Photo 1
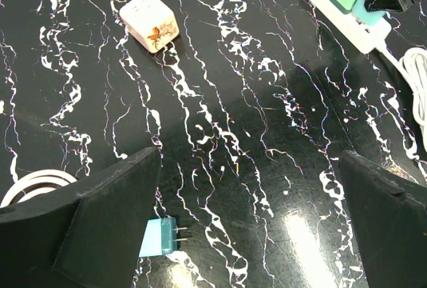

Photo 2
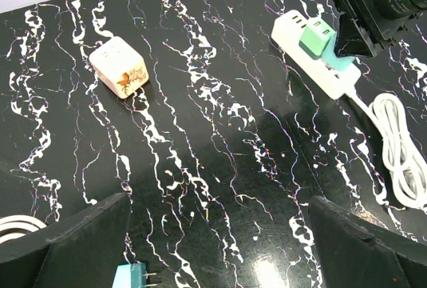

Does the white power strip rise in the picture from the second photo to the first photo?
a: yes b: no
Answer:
a
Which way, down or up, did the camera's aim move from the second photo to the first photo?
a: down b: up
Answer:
a
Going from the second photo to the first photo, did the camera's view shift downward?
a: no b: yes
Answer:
b
